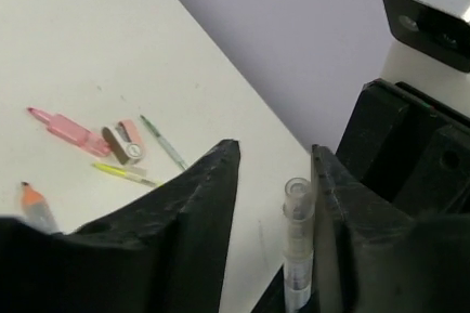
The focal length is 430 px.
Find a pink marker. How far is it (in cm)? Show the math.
Position in the image: (59, 125)
Endpoints: (27, 108), (109, 152)
Size in the image = √((109 - 27)² + (152 - 108)²) = 93 px
Actual size ≈ 11.6 cm
Depth = focal length · actual size / size in the image = 430 · 11.6 / 93 = 53.6 cm
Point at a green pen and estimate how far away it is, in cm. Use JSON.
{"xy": [151, 127], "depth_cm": 65.7}
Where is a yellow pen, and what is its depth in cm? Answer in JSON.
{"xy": [107, 168], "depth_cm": 57.3}
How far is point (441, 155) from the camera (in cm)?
17.3
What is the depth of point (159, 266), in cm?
6.0
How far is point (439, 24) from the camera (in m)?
0.168
